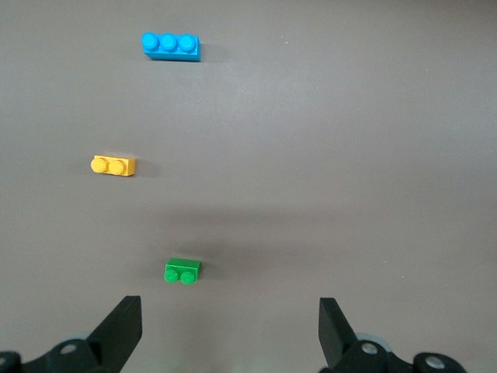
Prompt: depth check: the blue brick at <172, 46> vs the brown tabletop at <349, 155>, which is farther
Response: the brown tabletop

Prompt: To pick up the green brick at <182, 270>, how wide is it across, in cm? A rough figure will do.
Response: 7 cm

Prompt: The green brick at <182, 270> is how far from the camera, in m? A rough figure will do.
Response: 0.59 m

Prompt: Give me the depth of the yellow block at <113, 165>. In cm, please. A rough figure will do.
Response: 54 cm

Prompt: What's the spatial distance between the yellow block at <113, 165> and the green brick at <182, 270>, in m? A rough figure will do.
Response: 0.24 m

